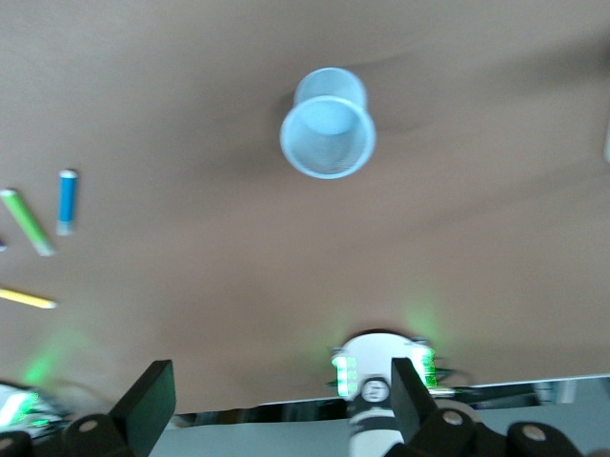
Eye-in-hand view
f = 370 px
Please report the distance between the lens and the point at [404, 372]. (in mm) Approximately 134mm.
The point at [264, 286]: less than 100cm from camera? Yes.
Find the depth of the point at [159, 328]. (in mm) 770mm, roughly.
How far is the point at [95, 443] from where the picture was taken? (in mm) I'd estimate 95mm.
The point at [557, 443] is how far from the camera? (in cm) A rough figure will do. I'd say 9cm.
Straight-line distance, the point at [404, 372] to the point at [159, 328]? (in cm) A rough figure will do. About 74cm apart.
